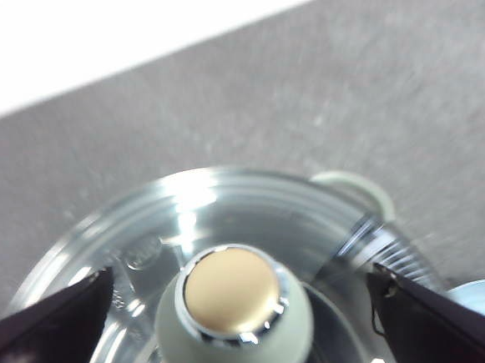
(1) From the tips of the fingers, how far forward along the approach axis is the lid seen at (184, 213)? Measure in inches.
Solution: 4.7
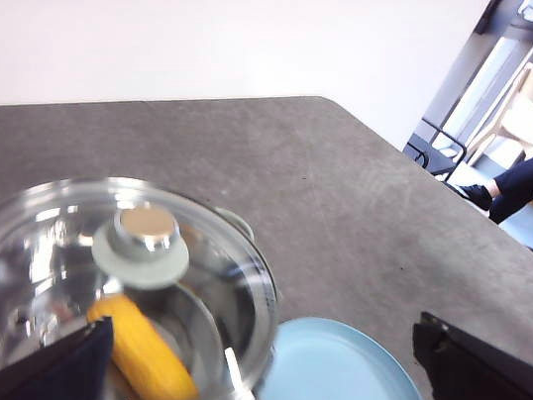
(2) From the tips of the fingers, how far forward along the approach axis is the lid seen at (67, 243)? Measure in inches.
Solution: 9.5
